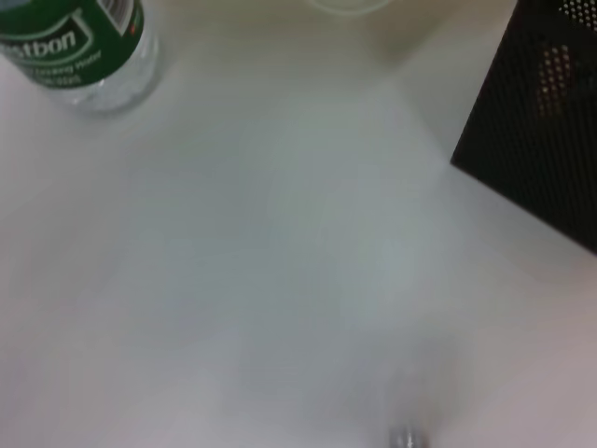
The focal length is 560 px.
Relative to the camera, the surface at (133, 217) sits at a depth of 25.0 centimeters.
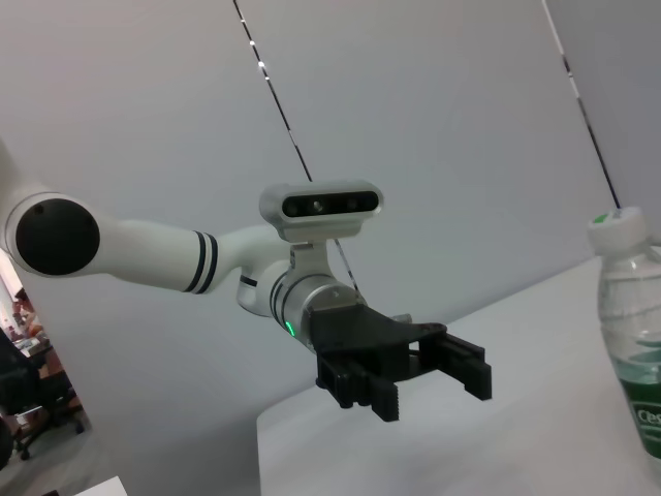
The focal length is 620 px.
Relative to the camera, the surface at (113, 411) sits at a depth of 91.7 centimeters.
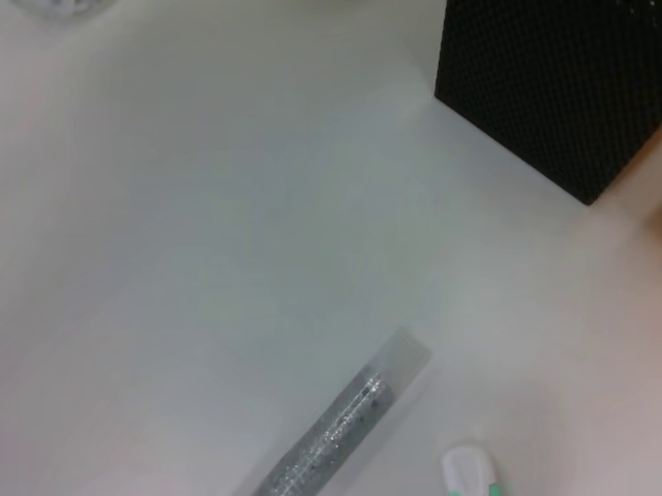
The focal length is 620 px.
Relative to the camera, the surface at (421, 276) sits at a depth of 22.1 centimeters.
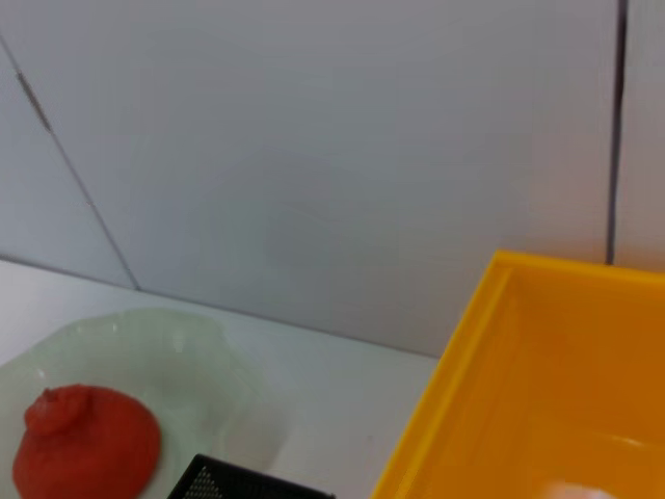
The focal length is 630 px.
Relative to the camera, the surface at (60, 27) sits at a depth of 41.0 centimeters.
